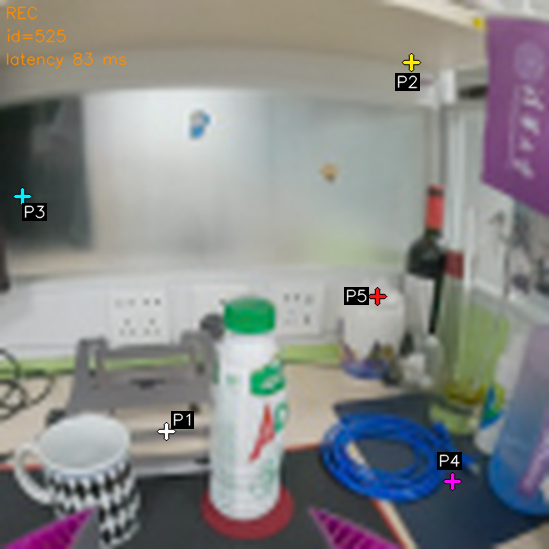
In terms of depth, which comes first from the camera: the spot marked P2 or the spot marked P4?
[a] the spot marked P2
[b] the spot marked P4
b
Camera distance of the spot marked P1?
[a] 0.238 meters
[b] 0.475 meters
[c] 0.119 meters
b
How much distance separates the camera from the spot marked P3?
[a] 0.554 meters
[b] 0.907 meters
a
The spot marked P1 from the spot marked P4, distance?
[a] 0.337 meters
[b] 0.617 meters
a
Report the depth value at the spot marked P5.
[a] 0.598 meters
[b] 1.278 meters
a
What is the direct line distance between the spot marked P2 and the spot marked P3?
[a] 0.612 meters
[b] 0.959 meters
a
